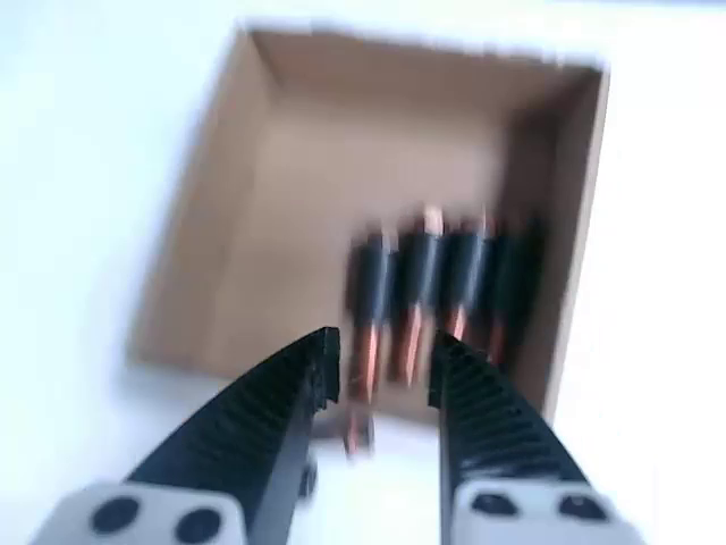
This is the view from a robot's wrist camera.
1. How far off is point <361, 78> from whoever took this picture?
236 mm
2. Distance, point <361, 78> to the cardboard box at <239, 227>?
91 mm
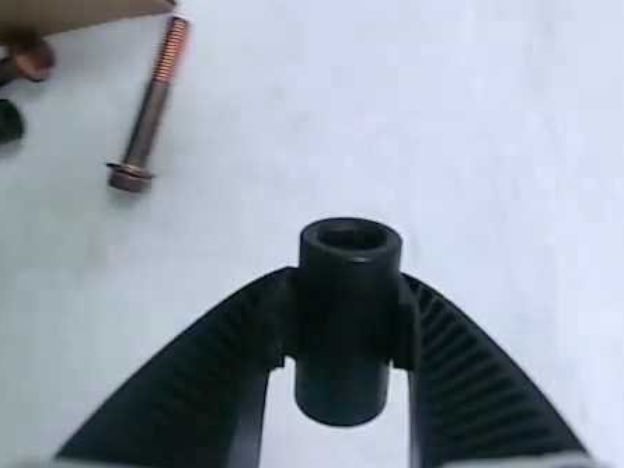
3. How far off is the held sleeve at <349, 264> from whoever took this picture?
124 mm
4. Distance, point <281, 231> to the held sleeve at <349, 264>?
147 mm
